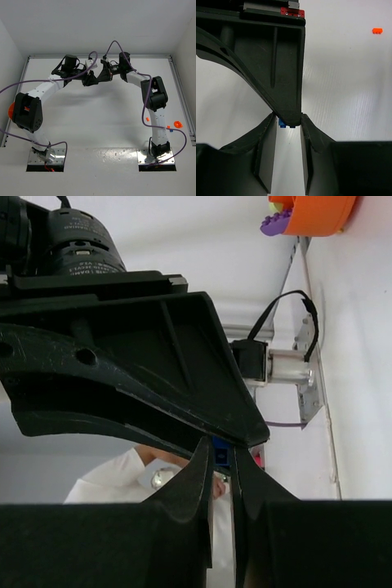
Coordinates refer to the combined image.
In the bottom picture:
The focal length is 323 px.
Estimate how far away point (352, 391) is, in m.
0.45
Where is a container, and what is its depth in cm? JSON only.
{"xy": [317, 214], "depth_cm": 44.5}
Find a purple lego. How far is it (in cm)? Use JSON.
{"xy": [272, 227], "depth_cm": 50.0}
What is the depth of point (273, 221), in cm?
49.7
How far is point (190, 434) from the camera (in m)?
0.16
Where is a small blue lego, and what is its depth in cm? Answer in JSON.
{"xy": [221, 456], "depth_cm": 14.6}
